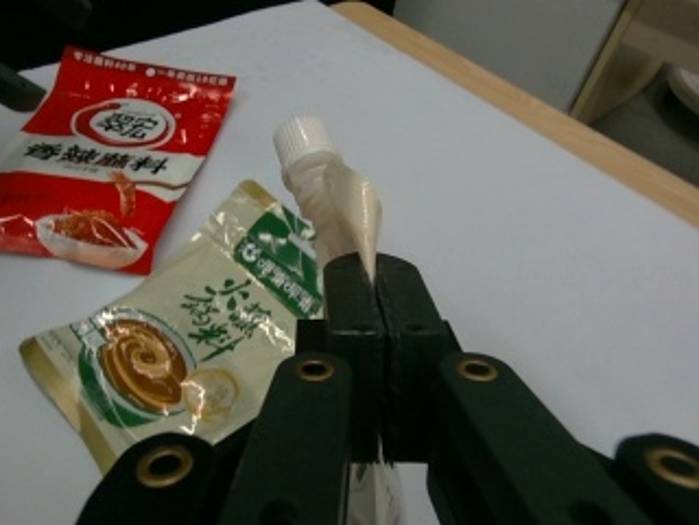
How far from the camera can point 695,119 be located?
1672 millimetres

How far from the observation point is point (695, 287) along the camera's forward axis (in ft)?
1.127

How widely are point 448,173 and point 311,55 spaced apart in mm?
218

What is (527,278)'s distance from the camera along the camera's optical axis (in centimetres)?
33.2

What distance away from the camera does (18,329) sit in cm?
26.3

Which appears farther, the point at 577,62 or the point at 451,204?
the point at 577,62

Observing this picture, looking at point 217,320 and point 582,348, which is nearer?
point 217,320

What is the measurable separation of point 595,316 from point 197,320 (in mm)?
252

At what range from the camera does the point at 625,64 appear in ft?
4.747

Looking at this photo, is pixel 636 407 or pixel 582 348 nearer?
pixel 636 407

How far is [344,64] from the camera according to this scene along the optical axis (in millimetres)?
495

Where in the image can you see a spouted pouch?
(333,202)

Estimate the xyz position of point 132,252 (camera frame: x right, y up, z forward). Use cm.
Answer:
(-13.8, 0.6, 29.4)

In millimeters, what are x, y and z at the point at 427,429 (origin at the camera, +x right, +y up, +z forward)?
(13, -28, 80)

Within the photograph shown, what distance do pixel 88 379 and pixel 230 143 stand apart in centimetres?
22.7

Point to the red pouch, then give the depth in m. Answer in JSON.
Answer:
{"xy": [97, 149], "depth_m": 0.361}

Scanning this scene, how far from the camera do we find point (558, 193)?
1.296ft

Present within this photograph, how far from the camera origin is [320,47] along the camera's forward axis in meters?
0.515

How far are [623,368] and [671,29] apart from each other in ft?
4.183
